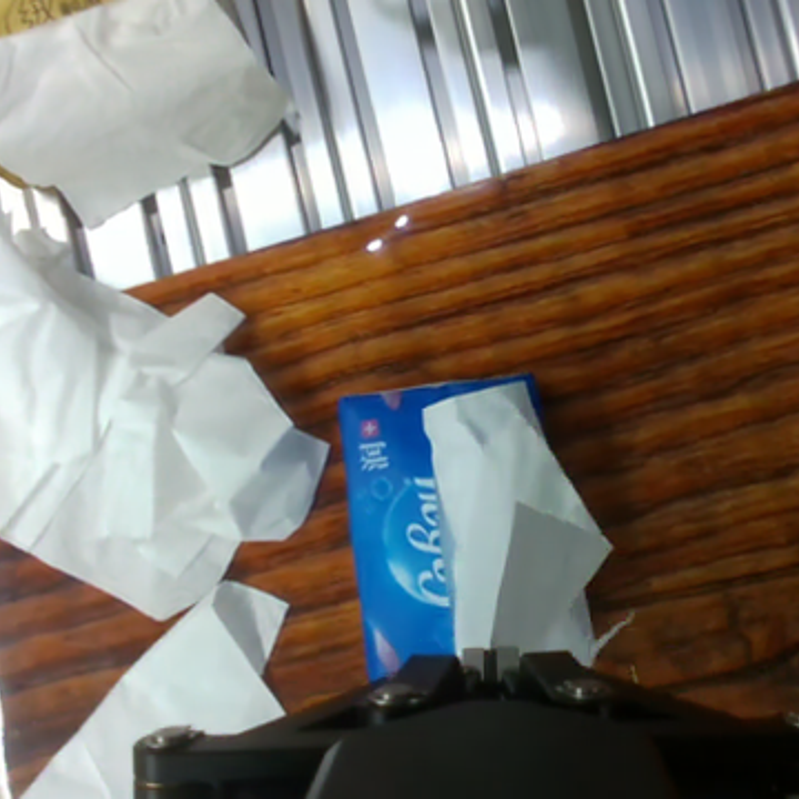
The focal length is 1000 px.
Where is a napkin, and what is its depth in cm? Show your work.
Pixel: (154, 467)
Edge pixels: (46, 563), (172, 318)
Span in the image = √((172 - 46)² + (563 - 318)²) = 276 px
Actual span ≈ 13.8 cm
Distance = focal length · actual span / span in the image = 1000 · 13.8 / 276 = 50.0 cm
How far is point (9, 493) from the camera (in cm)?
50.3
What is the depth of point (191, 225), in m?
0.52
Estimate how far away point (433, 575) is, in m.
0.45
